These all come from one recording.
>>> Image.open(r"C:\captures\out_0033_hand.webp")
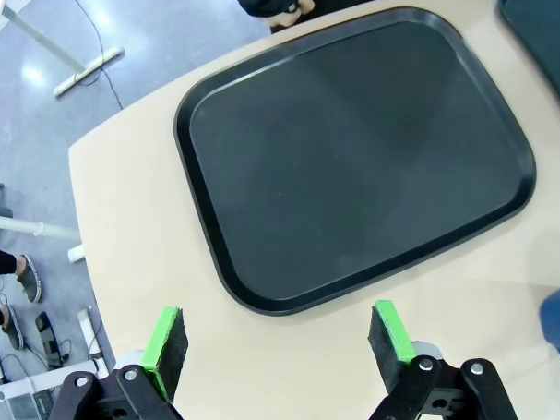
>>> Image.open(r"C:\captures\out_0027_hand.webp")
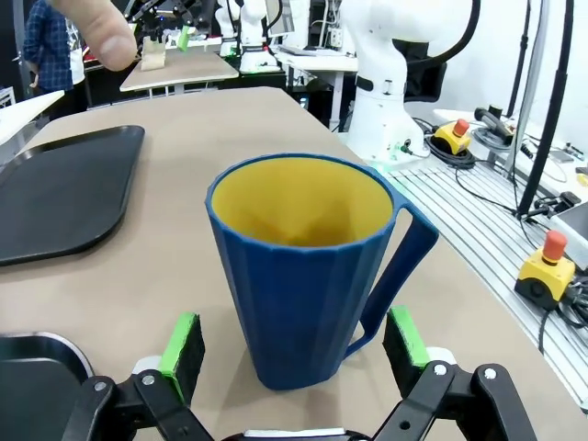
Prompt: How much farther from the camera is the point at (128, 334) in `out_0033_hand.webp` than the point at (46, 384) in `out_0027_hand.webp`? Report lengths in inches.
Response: 6.6 in

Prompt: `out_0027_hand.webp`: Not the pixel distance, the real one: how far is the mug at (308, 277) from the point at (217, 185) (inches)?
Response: 2.3 in

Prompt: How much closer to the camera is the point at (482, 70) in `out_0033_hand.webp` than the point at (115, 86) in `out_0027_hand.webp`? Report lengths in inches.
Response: 137.0 in

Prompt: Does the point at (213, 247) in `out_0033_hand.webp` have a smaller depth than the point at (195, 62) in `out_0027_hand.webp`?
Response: yep

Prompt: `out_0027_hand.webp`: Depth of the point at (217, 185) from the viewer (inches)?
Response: 5.6 in

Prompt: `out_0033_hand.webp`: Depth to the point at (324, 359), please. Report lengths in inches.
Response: 11.5 in

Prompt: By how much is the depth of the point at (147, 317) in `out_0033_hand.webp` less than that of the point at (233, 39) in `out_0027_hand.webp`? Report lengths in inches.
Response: 77.6 in

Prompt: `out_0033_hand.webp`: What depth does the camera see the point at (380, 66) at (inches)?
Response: 13.0 in

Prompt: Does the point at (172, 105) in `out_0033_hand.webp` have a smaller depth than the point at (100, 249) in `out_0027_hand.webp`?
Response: nope

